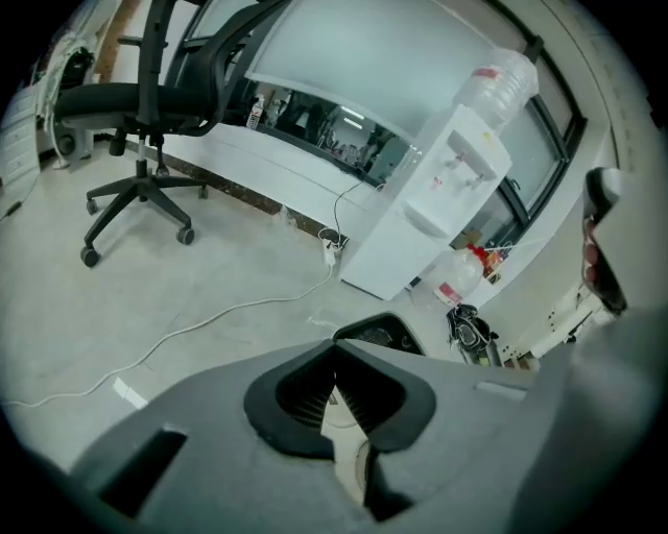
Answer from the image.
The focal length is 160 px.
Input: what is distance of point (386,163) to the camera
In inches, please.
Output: 39.8 inches.
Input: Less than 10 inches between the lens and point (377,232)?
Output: No.
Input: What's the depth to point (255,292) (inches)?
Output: 19.5 inches.
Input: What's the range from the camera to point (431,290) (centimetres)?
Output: 84.1 centimetres.
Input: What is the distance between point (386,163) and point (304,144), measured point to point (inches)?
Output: 23.5 inches.
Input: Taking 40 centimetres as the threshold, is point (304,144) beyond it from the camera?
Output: Yes.
